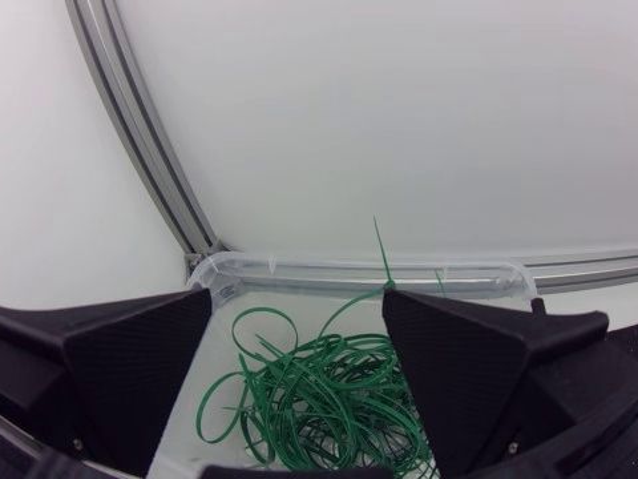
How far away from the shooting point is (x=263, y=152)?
1.077 ft

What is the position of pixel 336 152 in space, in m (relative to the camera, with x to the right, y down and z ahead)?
(0.020, -0.093, 0.312)

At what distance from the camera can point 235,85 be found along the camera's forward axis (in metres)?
0.275

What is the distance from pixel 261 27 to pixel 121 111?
18.2cm

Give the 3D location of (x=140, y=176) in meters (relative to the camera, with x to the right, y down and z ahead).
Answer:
(-0.224, -0.077, 0.325)

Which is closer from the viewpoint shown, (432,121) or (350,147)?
(432,121)

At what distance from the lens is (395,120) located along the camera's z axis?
27.4cm

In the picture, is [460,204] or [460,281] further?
[460,204]

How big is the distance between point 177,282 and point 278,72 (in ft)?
1.048

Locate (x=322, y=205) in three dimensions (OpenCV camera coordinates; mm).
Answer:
(4, -41, 367)

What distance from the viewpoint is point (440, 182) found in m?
0.312

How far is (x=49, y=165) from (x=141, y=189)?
0.453 ft

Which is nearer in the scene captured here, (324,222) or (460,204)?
(460,204)

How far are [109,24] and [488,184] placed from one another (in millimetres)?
459

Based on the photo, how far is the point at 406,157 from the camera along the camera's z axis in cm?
30.0

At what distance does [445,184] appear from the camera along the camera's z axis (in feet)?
1.022

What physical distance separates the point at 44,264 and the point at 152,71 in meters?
0.245

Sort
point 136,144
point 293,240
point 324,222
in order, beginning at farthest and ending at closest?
1. point 293,240
2. point 324,222
3. point 136,144

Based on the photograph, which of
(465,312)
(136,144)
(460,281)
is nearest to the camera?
(465,312)

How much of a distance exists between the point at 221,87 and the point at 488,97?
273 mm

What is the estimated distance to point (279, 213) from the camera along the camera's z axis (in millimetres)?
389

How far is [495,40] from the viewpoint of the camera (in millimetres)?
192

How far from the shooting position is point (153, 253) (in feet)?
1.179
